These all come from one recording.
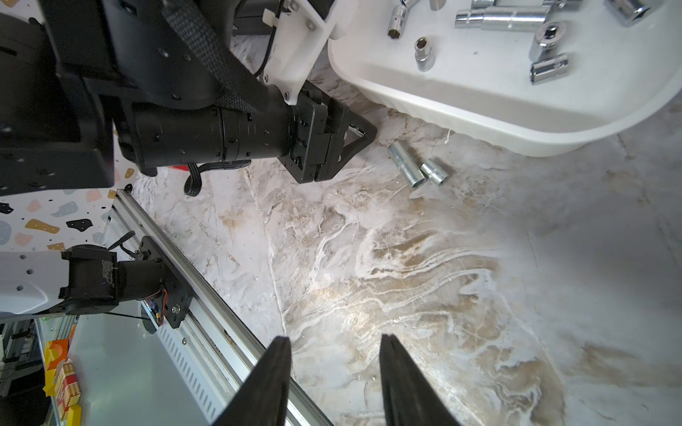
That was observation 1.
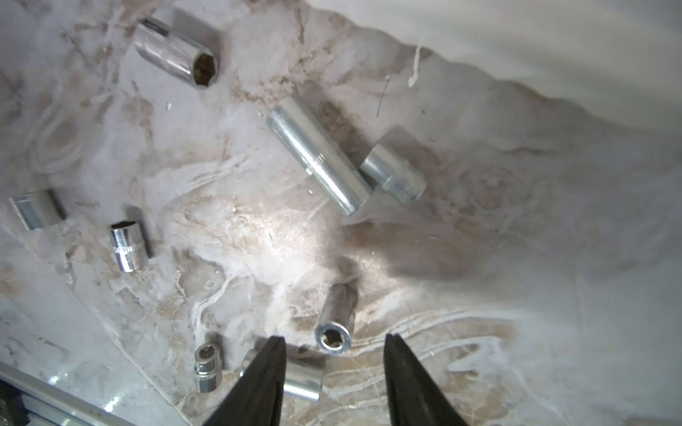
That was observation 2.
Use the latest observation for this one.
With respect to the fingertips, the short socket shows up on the left side of the frame.
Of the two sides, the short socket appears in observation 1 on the right.
